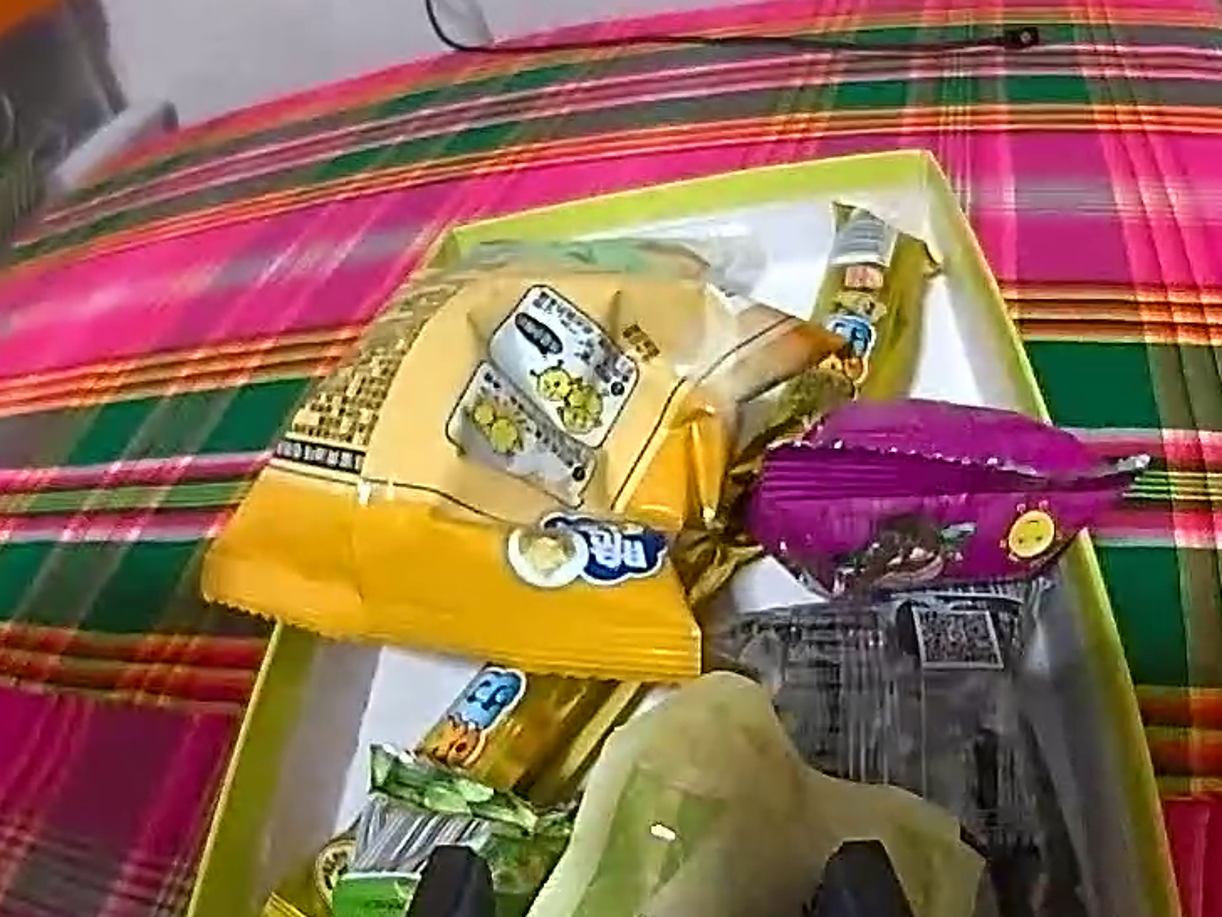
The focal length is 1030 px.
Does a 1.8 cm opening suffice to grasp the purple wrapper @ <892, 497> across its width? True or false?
false
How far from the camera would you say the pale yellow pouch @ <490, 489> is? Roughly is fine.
16 cm
